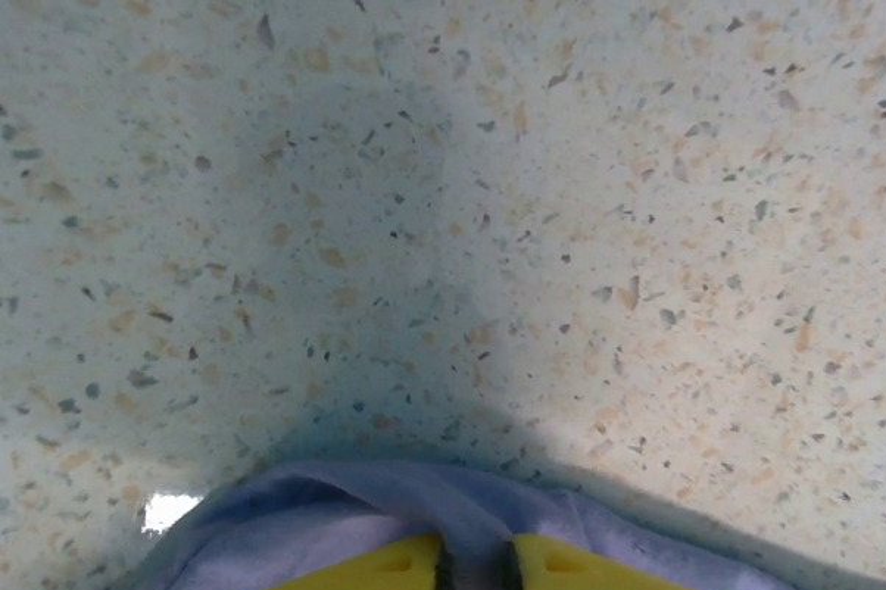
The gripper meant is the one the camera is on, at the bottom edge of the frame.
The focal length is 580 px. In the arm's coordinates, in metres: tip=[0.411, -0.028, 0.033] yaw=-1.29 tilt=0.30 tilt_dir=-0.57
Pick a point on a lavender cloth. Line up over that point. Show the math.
Lavender cloth: at (302, 518)
Going straight down, the gripper lands at: (478, 562)
Offset right in the picture: about -0.028 m
Offset up in the picture: about 0.006 m
Picture right, in the arm's axes = (cos(yaw), sin(yaw)) = (cos(-1.29), sin(-1.29)) = (0.277, -0.961)
Picture up, in the arm's axes = (-sin(yaw), cos(yaw)) = (0.961, 0.277)
Move = offset right * picture right + offset up * picture up = -0.028 * (0.277, -0.961) + 0.006 * (0.961, 0.277) = (-0.002, 0.029) m
Goal = tip + move = (0.411, -0.028) + (-0.002, 0.029) = (0.409, 0.001) m
Distance to move = sqrt((-0.002)^2 + 0.029^2) = 0.029 m
Lined up already (within 0.02 m)? 0.029 >= 0.02, so no
